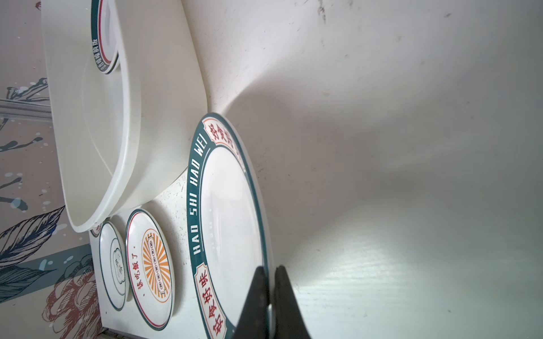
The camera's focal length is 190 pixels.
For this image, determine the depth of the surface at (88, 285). 63 centimeters
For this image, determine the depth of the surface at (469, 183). 10 centimeters
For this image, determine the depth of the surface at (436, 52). 10 centimeters
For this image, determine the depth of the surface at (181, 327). 28 centimeters
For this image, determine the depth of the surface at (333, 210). 14 centimeters
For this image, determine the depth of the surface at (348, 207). 14 centimeters
